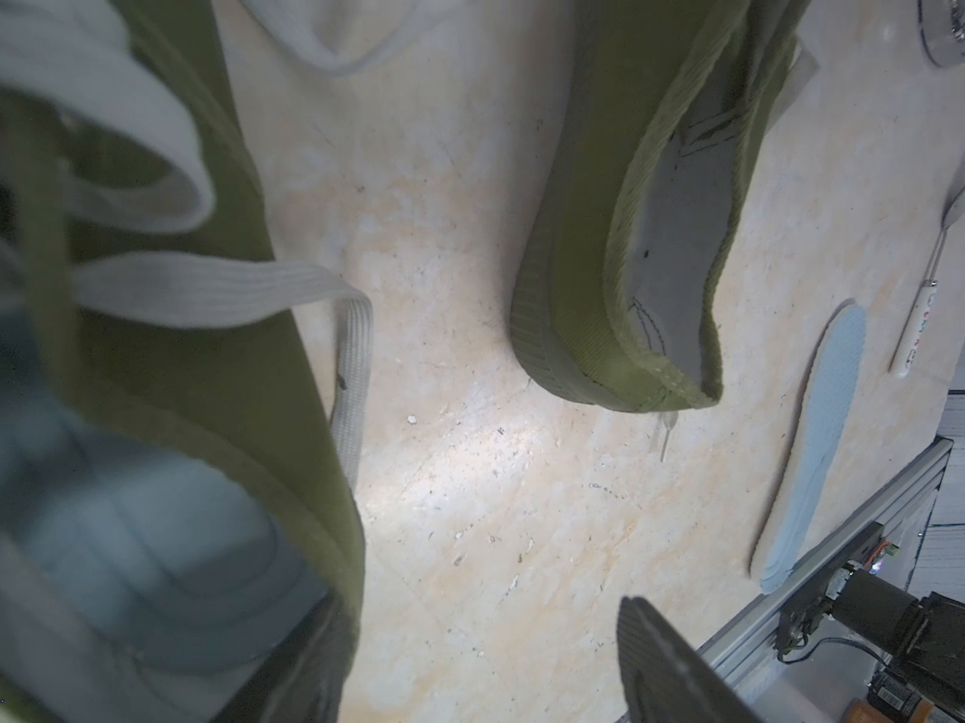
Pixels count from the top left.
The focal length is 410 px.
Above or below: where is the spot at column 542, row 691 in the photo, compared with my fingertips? below
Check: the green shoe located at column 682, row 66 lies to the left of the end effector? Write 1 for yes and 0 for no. 0
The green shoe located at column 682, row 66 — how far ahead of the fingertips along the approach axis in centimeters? approx. 5.7 centimeters
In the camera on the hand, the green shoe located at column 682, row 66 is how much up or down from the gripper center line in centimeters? up 10.8 centimeters
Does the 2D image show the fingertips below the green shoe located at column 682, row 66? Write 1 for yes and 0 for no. 1
